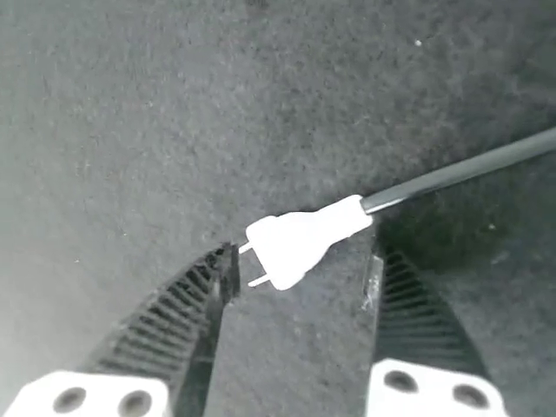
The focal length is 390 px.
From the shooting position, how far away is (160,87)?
16.1cm

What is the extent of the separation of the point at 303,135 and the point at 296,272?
0.046 meters

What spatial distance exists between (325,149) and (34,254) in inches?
10.56

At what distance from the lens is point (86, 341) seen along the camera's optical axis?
0.290 m

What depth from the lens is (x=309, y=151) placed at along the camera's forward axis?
127 millimetres

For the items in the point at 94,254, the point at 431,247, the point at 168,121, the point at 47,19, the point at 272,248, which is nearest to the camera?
the point at 431,247

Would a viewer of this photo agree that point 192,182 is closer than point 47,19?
Yes

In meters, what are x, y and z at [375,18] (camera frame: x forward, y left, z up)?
(0.103, -0.027, 0.048)

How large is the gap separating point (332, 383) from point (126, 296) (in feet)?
0.447

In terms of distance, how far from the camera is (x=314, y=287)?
143 millimetres

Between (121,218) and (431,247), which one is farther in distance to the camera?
(121,218)

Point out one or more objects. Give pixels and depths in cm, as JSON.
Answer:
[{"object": "white two-prong plug", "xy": [300, 242], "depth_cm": 13.1}, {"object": "dark tabletop", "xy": [130, 105], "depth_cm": 17.6}]

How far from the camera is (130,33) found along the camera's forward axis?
0.162 metres

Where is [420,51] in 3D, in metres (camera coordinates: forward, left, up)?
(0.099, -0.037, 0.038)

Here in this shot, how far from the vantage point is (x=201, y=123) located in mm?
152

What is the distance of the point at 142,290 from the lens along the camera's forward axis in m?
0.218

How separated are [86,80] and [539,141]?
188 millimetres

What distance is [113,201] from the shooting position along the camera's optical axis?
209 millimetres
